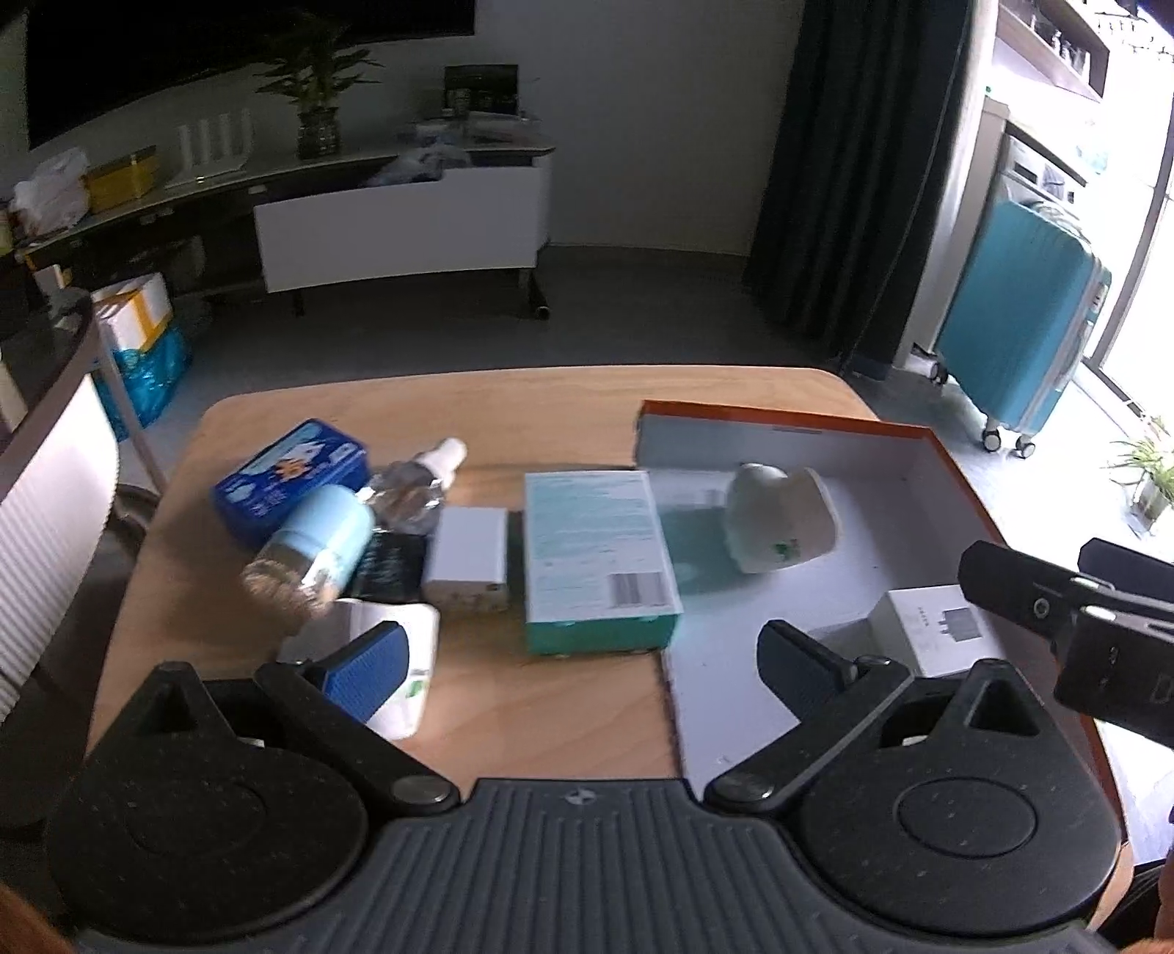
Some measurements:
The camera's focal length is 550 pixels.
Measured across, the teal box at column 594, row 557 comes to 68 millimetres.
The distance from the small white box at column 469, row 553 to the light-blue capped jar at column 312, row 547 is 75 millimetres.
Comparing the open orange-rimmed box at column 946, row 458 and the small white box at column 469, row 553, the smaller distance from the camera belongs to the small white box.
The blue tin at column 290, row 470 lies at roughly 277 millimetres from the camera.
